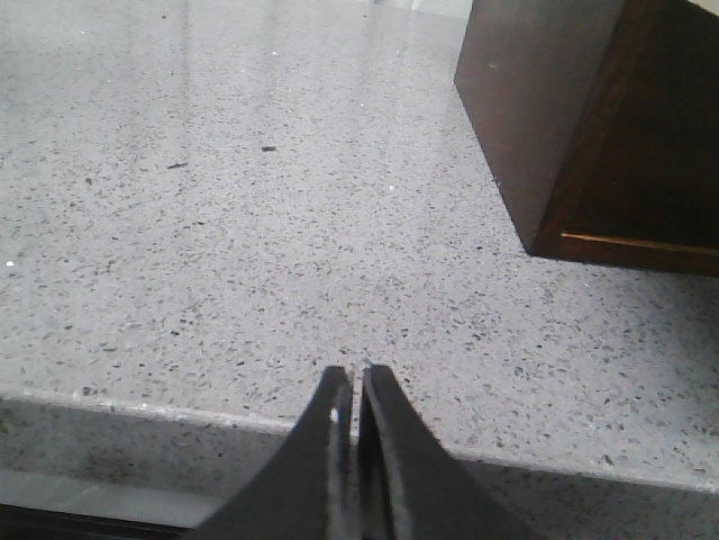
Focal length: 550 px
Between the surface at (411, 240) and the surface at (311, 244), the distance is 5cm.
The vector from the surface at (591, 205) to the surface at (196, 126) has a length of 22cm.
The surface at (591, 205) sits 24cm from the camera.
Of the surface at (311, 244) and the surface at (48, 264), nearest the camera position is the surface at (48, 264).
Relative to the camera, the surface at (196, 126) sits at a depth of 32cm.
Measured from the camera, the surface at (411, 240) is 26cm away.
